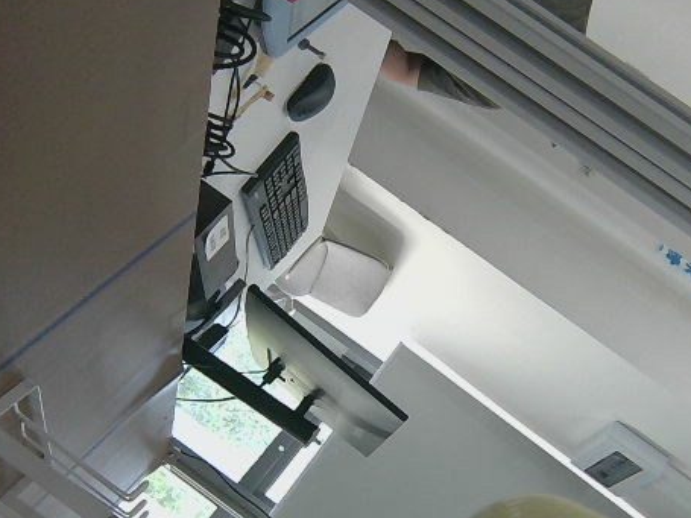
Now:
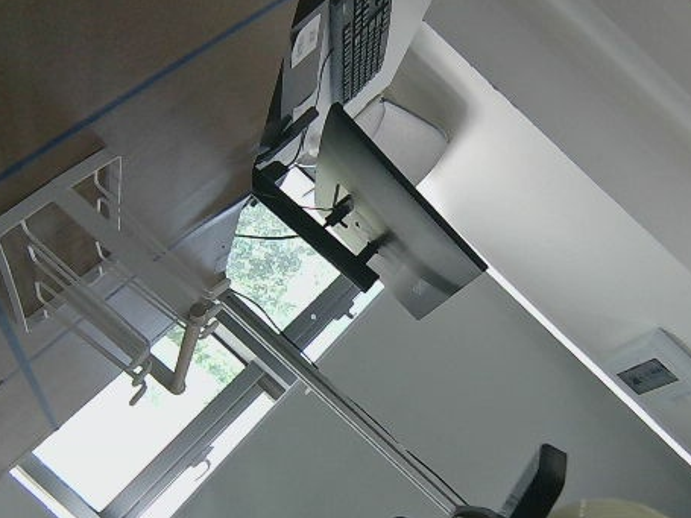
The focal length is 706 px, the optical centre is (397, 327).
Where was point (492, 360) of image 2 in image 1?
[463, 471]
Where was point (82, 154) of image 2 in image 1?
[1, 391]
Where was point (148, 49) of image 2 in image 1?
[51, 299]
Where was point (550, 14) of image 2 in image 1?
[469, 146]
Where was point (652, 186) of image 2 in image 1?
[585, 290]
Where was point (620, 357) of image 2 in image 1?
[585, 453]
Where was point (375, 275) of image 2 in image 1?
[315, 424]
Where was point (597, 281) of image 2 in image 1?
[551, 383]
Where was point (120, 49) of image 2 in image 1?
[24, 307]
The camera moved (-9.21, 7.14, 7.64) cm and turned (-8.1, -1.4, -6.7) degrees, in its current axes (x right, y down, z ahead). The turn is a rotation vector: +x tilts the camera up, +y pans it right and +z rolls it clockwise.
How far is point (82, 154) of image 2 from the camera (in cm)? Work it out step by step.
In image 1: (1, 391)
Lens distortion: small
Corrected for the turn = (1, 391) rotated by (8.1, 1.4, 6.7) degrees = (24, 246)
Disparity in y = 246 − 154 = 92 px
Pixels from centre = 246 − 327 = -81 px
Depth = (focal length × move down − pixels from centre × move ahead) ÷ disparity = (706 × 7.14 − (-81) × 7.64) ÷ 92 = (5040.84 − (-618.84)) ÷ 92 = 5659.68 ÷ 92 = 61.5 cm
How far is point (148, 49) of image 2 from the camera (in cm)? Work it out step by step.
In image 1: (51, 299)
Lens distortion: small
Corrected for the turn = (51, 299) rotated by (8.1, 1.4, 6.7) degrees = (77, 159)
Disparity in y = 159 − 49 = 110 px
Pixels from centre = 159 − 327 = -168 px
Depth = (focal length × move down − pixels from centre × move ahead) ÷ disparity = (706 × 7.14 − (-168) × 7.64) ÷ 110 = (5040.84 − (-1283.52)) ÷ 110 = 6324.36 ÷ 110 = 57.5 cm
